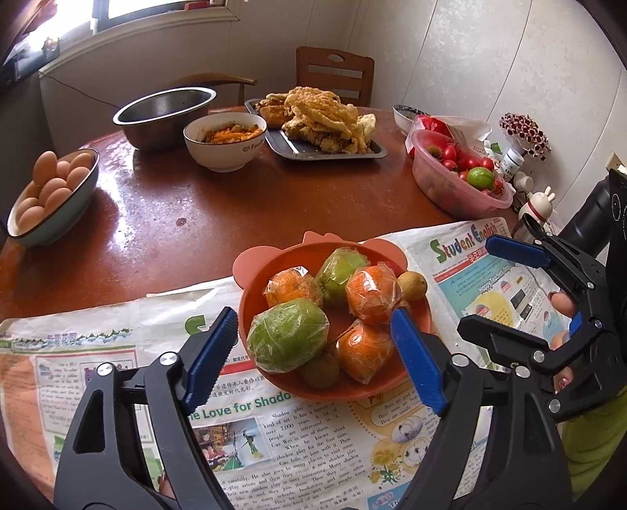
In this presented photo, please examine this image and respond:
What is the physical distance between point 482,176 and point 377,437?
364 millimetres

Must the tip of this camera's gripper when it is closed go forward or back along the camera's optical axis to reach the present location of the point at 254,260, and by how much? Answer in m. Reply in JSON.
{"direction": "forward", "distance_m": 0.061}

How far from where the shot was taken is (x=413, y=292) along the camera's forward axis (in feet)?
0.606

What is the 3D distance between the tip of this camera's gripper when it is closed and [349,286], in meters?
0.041

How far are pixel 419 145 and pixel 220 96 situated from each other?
37.73 inches

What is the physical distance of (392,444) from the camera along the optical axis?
0.445 ft

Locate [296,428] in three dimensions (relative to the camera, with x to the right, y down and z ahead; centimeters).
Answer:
(-1.2, 12.5, 13.7)

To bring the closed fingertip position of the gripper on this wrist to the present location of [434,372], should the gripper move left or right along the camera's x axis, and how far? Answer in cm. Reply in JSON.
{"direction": "right", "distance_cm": 4.2}

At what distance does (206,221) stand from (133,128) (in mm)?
208

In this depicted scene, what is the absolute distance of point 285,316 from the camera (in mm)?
132

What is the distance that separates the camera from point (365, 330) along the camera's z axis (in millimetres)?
156

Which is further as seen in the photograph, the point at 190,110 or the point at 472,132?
the point at 472,132

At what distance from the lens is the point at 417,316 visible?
0.633ft

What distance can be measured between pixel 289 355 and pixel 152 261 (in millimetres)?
168

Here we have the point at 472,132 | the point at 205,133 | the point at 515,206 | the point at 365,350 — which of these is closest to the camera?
the point at 365,350

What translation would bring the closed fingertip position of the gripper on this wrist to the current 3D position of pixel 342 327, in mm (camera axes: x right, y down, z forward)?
(25, 28, 62)

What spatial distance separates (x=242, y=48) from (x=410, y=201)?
1028 mm

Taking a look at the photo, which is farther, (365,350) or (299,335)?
(365,350)

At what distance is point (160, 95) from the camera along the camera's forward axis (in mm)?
329

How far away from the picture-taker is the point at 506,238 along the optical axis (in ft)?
0.476

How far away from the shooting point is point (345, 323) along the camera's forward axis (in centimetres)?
19.5

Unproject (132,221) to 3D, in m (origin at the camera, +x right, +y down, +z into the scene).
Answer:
(-0.210, -0.035, 0.222)

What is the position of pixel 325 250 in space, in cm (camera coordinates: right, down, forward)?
(1.1, 0.0, 21.7)

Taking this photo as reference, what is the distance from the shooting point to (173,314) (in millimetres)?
167

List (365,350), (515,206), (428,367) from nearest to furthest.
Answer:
(428,367) < (365,350) < (515,206)
